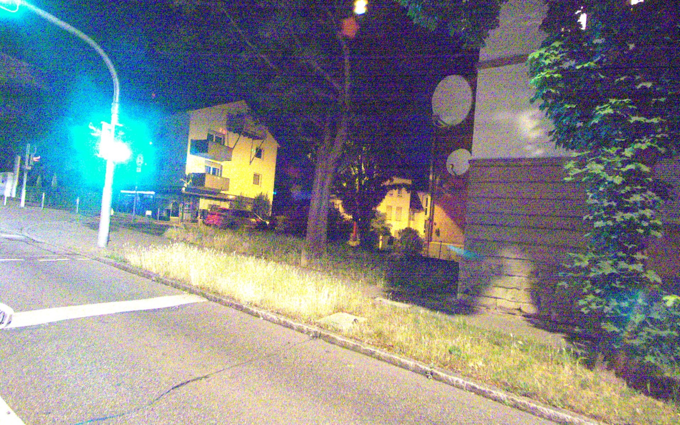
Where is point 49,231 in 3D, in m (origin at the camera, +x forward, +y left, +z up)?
(11.32, 9.46, -0.29)

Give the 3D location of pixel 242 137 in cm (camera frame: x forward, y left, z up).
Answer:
(3415, 968, 790)

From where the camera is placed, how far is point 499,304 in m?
6.89

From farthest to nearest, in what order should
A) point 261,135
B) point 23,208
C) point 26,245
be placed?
point 261,135
point 23,208
point 26,245

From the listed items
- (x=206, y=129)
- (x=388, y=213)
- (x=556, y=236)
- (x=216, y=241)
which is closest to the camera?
(x=556, y=236)

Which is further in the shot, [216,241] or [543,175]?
[216,241]

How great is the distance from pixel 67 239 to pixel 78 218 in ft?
28.2

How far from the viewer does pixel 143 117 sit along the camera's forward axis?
1253 inches

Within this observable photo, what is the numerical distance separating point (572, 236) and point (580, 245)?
0.21 meters

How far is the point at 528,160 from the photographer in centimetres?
679

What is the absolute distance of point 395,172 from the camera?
21.9 m

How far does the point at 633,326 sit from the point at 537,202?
340 cm

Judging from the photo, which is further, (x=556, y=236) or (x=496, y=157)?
(x=496, y=157)

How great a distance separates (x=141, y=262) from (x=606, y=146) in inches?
328

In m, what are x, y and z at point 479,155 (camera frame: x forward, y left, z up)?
(7.30, -2.88, 1.33)

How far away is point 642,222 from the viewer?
3.62m

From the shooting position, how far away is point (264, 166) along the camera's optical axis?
3699 cm

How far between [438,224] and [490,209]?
15.1 metres

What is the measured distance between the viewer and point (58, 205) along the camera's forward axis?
78.2 feet

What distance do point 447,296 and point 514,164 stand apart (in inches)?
119

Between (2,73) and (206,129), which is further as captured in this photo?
(206,129)

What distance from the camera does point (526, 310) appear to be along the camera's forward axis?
661cm

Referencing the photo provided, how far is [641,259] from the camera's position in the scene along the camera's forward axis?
143 inches
